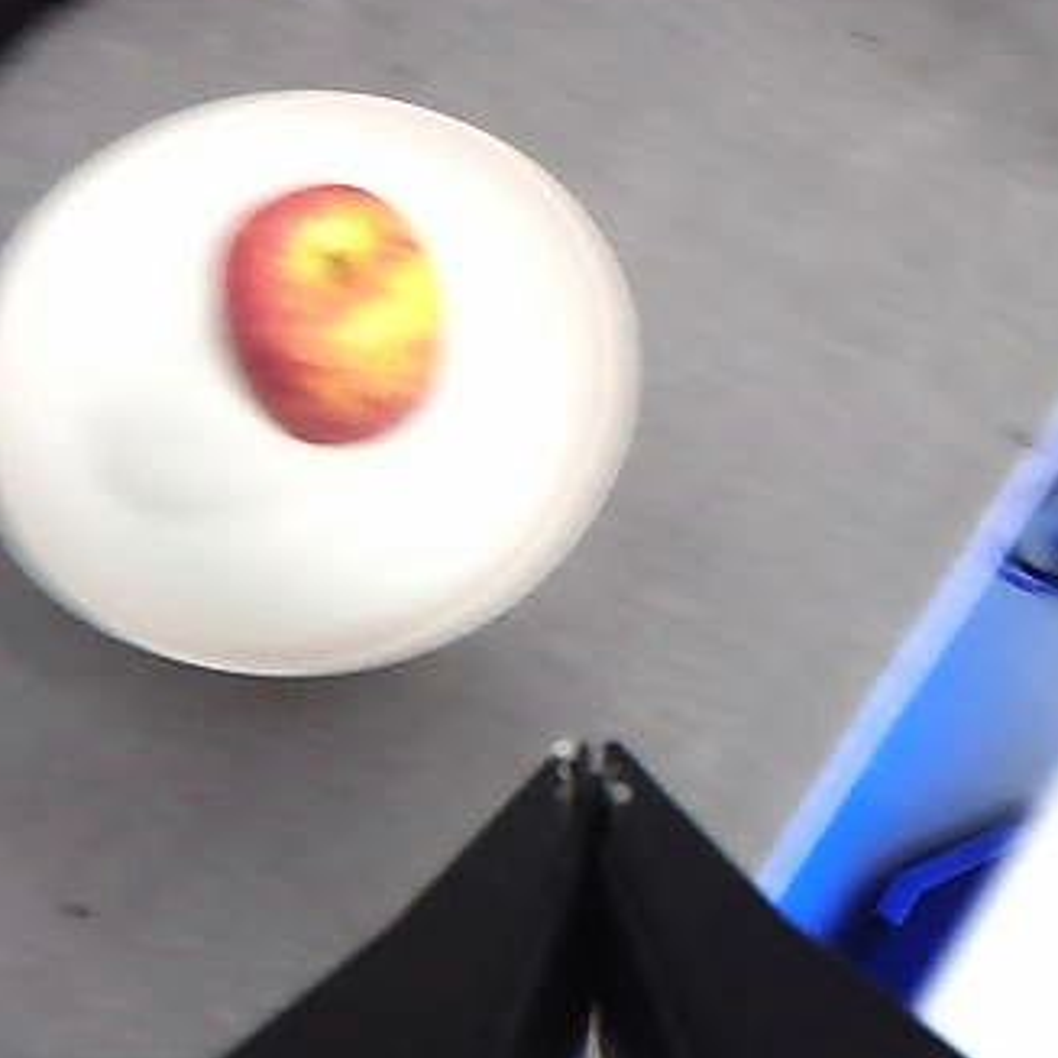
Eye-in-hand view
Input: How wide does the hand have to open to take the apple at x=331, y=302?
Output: roughly 6.3 centimetres
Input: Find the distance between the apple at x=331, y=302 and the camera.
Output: It's 42.8 centimetres away.
